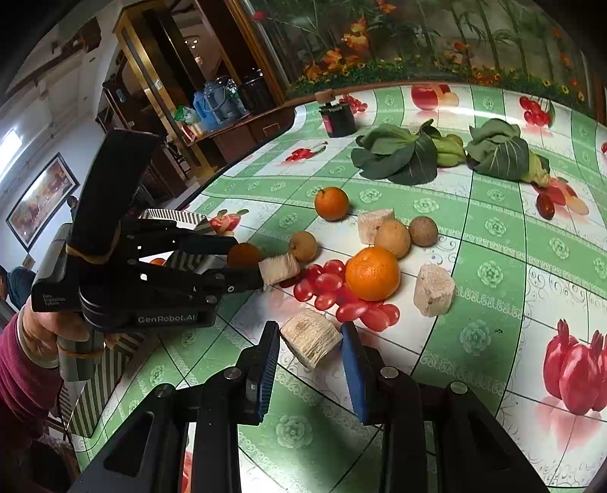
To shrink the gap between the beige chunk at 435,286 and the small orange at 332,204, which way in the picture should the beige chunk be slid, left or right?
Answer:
left
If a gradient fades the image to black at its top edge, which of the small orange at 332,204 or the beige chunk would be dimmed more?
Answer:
the small orange
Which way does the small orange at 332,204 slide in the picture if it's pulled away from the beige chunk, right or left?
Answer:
left
